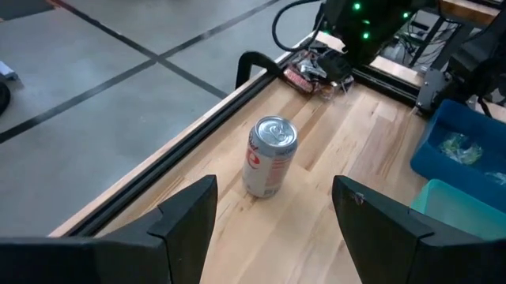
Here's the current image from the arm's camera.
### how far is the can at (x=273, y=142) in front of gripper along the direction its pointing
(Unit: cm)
20

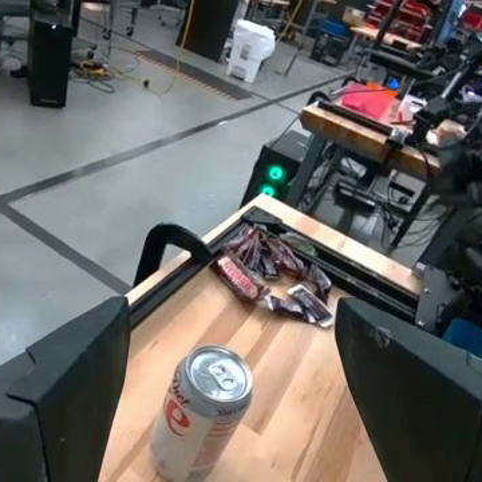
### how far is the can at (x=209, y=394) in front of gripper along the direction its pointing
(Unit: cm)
17

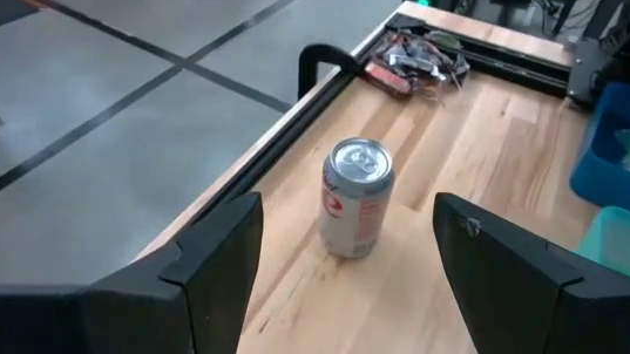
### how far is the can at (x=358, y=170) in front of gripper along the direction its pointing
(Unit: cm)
20

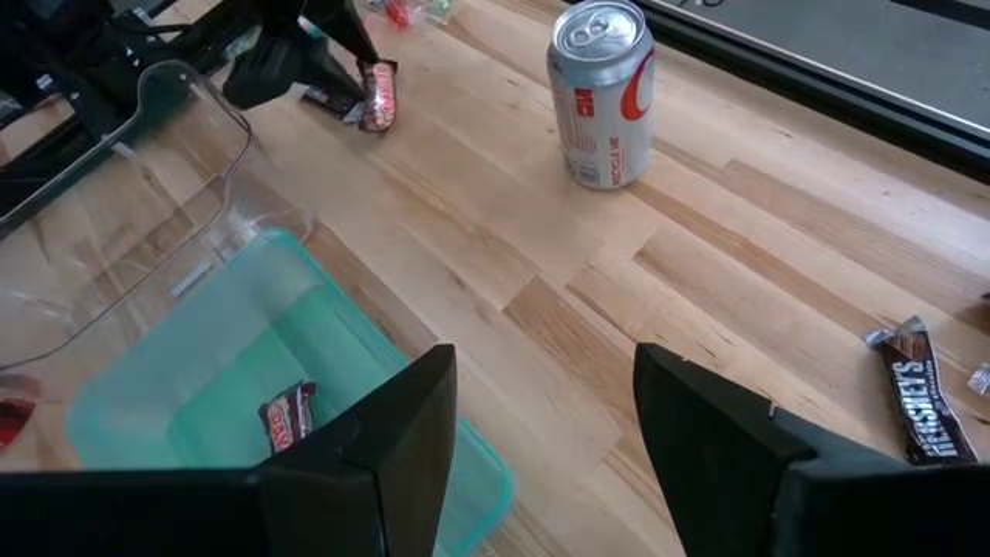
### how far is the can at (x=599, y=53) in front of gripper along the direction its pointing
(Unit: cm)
22

